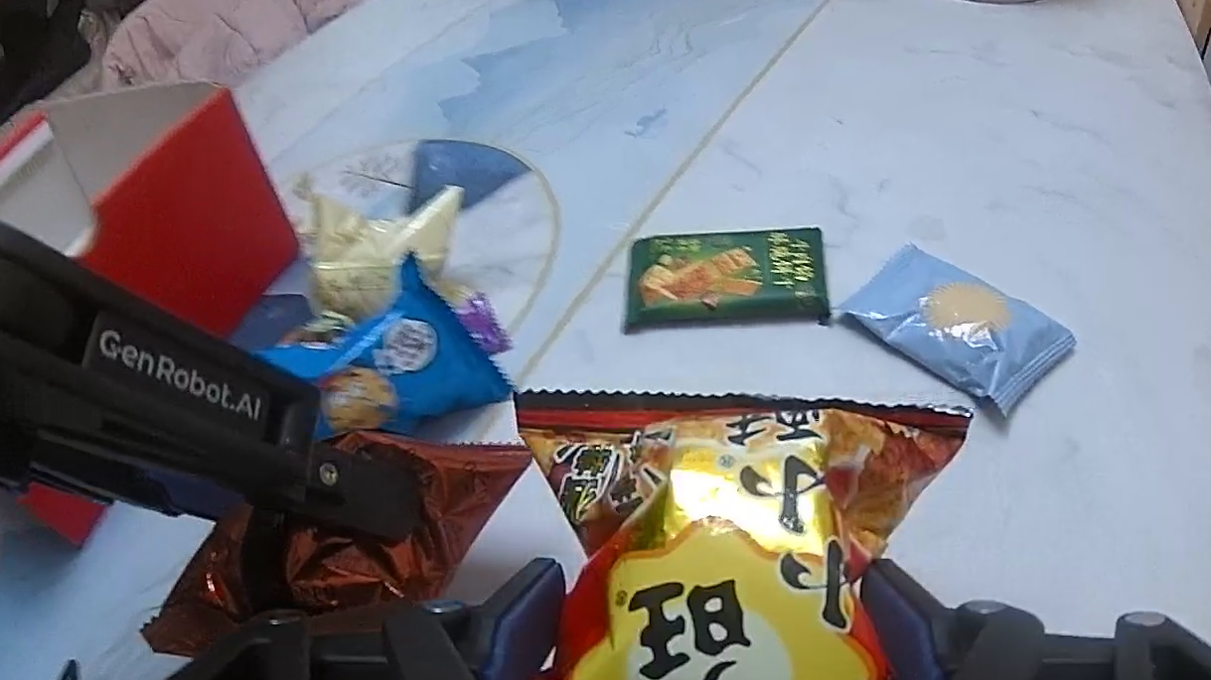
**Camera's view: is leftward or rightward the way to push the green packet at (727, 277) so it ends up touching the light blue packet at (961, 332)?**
Rightward

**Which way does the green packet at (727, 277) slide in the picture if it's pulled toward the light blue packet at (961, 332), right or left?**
Right

